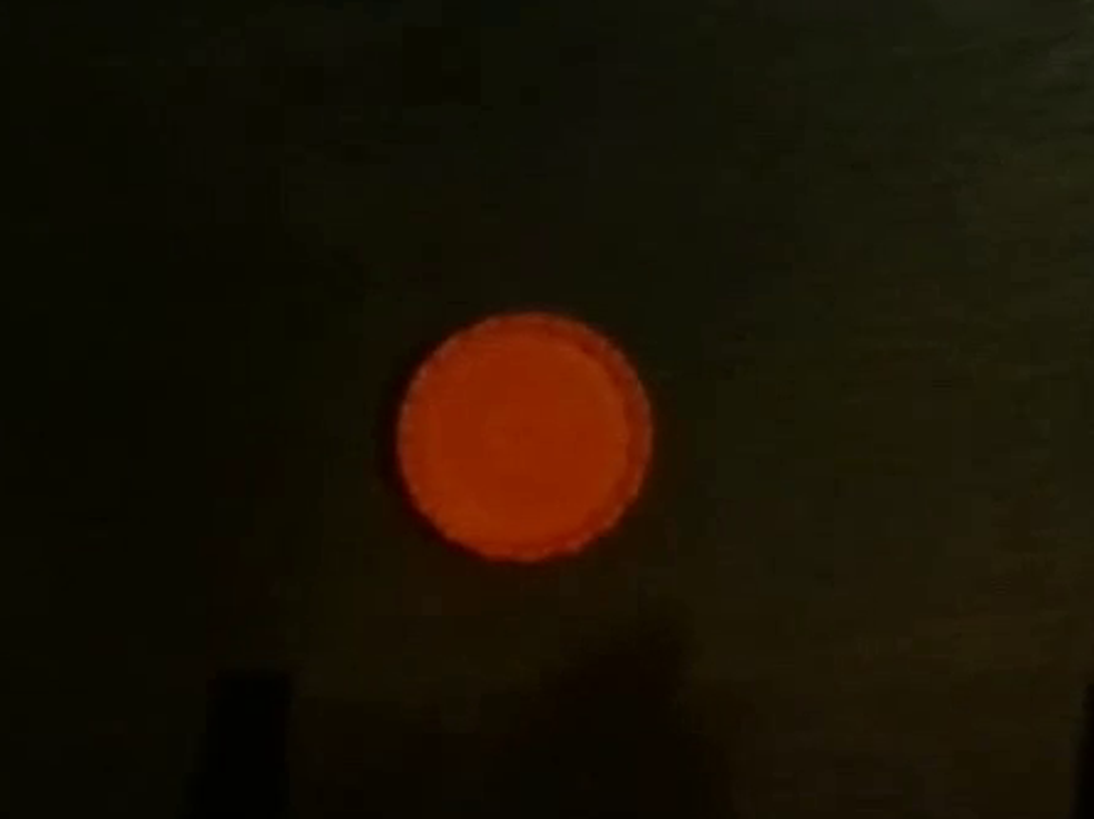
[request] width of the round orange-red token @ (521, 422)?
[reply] about 3.2 centimetres
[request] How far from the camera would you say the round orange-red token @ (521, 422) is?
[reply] about 23.0 centimetres
